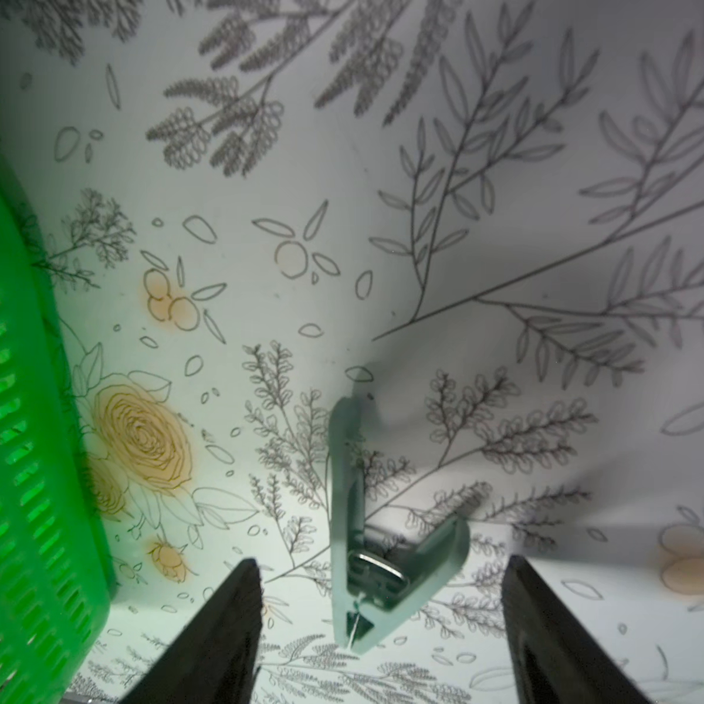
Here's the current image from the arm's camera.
Question: Tell me how the hand must move, in its own frame, to be at the mint clothespin.
[A] right by 0 centimeters, down by 2 centimeters, forward by 1 centimeter
[B] right by 0 centimeters, up by 2 centimeters, forward by 1 centimeter
Answer: [A] right by 0 centimeters, down by 2 centimeters, forward by 1 centimeter

